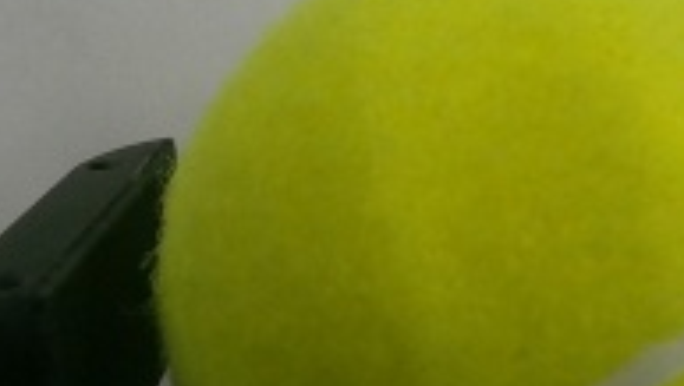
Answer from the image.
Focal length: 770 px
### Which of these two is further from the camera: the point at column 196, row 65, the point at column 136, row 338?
The point at column 196, row 65.

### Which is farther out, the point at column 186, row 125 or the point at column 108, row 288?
The point at column 186, row 125.

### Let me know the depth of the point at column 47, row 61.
About 12.4 cm.

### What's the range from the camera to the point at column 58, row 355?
About 7.1 cm.

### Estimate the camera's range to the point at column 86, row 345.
About 7.6 cm.

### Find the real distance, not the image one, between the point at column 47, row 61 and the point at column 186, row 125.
About 2.4 cm.

